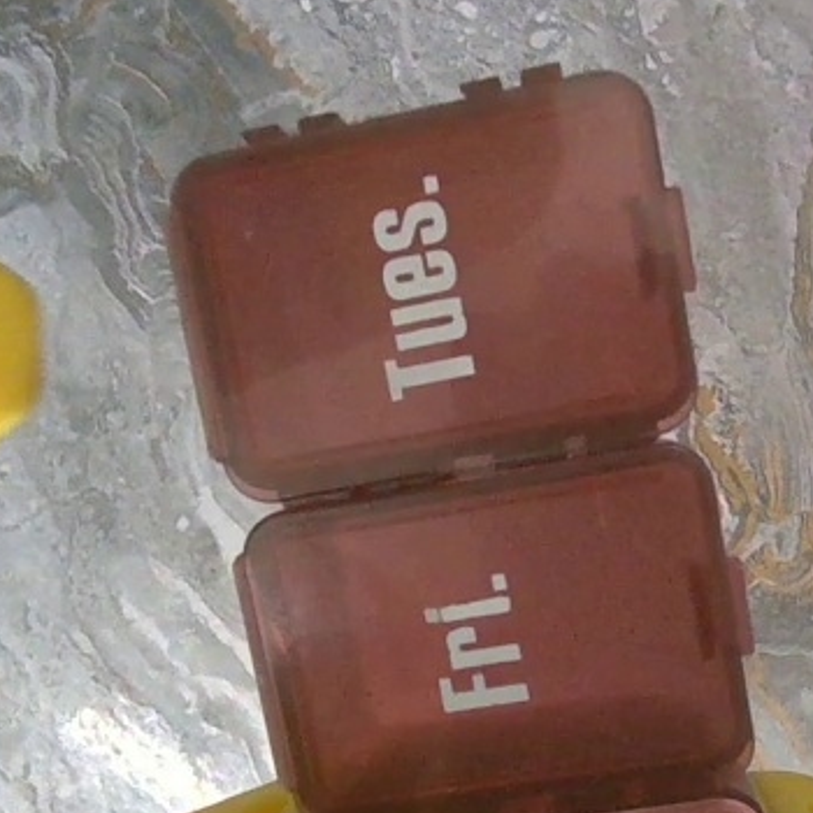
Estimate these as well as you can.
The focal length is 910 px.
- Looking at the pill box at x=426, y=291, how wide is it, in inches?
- 1.1 inches.
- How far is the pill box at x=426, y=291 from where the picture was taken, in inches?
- 2.8 inches.
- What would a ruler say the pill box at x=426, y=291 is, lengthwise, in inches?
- 1.6 inches.
